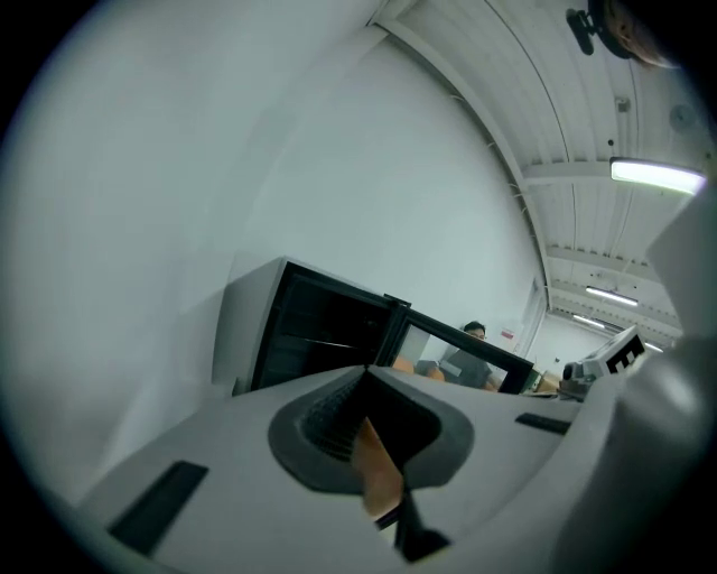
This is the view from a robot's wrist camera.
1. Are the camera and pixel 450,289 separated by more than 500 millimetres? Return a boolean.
True
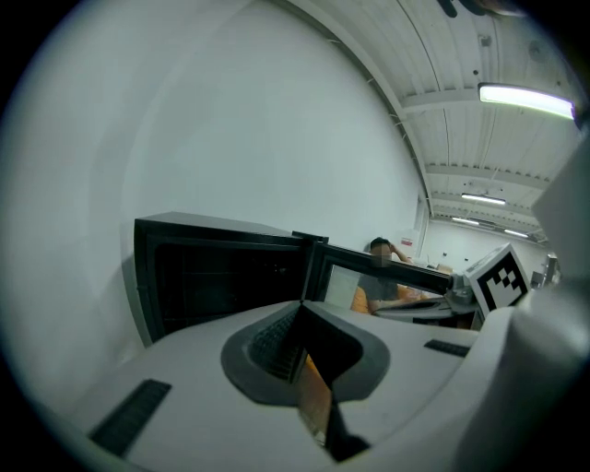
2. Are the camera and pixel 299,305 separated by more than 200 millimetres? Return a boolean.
False
